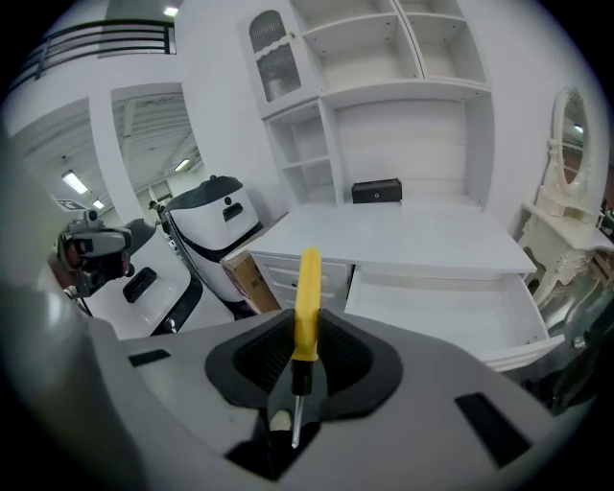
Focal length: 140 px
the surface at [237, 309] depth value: 39 inches
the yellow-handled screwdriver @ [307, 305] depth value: 4 inches
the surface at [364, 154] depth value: 26 inches
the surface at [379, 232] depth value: 18 inches
